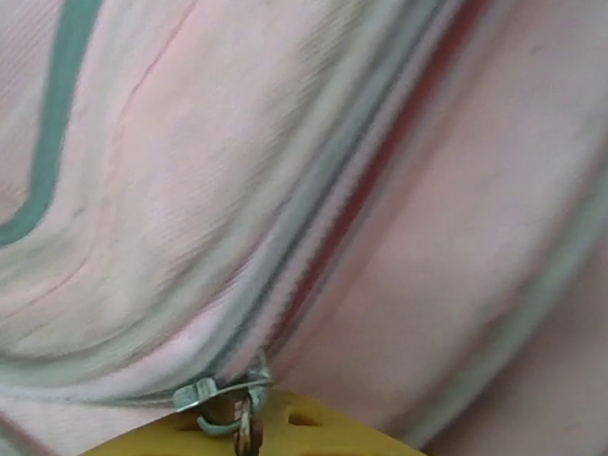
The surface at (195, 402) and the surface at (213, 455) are one centimetre apart.
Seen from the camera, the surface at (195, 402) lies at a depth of eight centimetres.
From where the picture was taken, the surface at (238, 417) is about eight centimetres away.
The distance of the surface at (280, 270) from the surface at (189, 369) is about two centimetres.
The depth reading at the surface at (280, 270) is nine centimetres.
